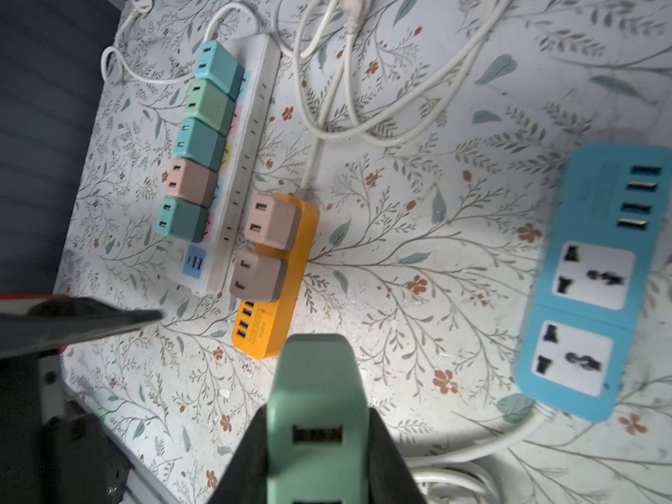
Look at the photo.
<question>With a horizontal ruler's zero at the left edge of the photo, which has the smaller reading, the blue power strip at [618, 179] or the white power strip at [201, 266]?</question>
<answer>the white power strip</answer>
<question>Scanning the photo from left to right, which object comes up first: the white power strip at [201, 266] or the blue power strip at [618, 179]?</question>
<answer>the white power strip</answer>
